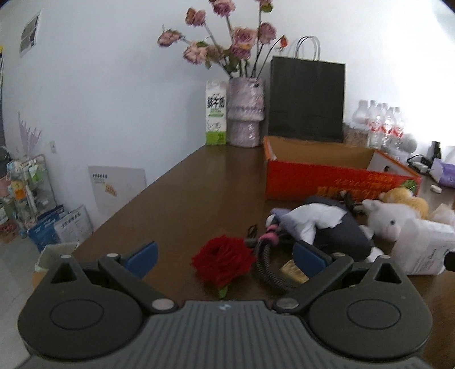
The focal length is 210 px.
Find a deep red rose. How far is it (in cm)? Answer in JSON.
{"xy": [225, 258], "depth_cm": 18.7}
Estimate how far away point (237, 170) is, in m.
0.50
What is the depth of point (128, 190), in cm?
105.0
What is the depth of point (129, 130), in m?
0.92
